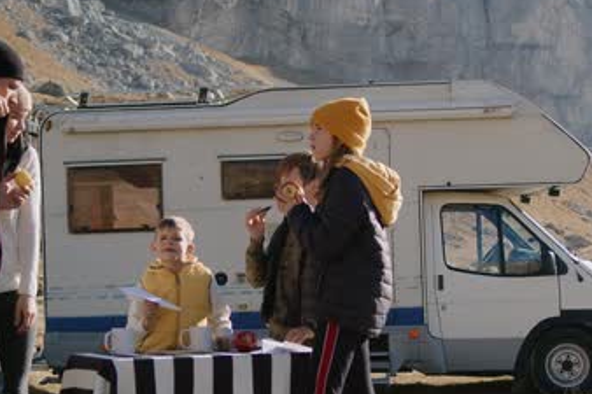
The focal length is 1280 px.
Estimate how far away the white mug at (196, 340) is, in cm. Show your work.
Edge pixels: (182, 339), (214, 339)
Physical size ~ 15.5 cm
Size in the image = 214 - 182 = 32 px
Depth = focal length * physical size / size in the image = 1280 * 15.5 / 32 = 620.0 cm
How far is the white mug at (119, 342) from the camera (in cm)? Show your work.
Edge pixels: (104, 341), (136, 341)
Physical size ~ 15.5 cm
Size in the image = 136 - 104 = 32 px
Depth = focal length * physical size / size in the image = 1280 * 15.5 / 32 = 620.0 cm
